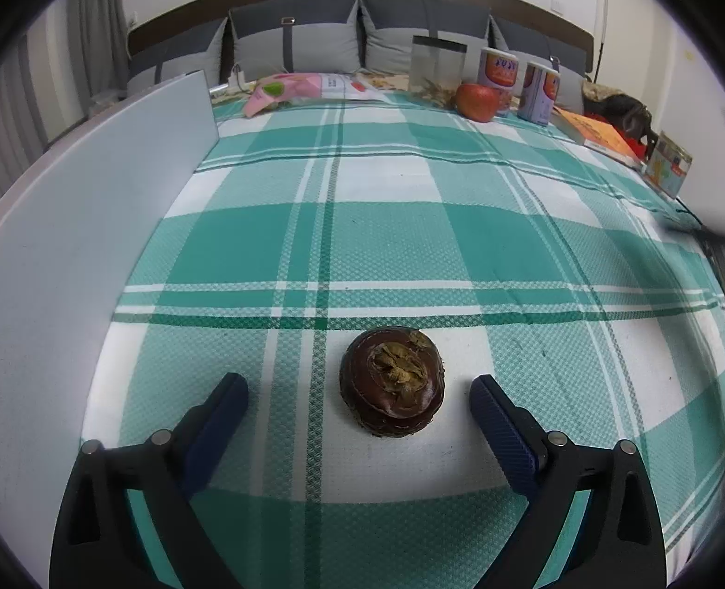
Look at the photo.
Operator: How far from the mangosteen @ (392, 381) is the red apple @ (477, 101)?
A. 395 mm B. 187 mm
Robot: A
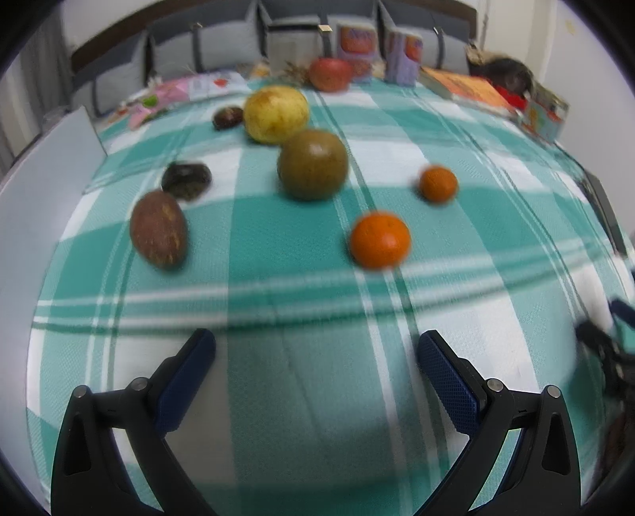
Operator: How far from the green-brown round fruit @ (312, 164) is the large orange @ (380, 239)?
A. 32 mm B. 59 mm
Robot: B
